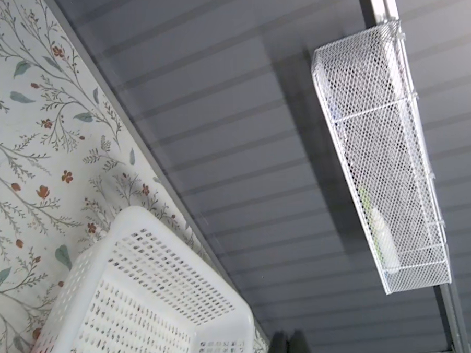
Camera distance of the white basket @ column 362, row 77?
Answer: About 42.4 cm from the camera.
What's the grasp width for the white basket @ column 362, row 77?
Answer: I'd estimate 10.9 cm.
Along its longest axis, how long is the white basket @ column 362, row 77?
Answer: around 39.3 cm
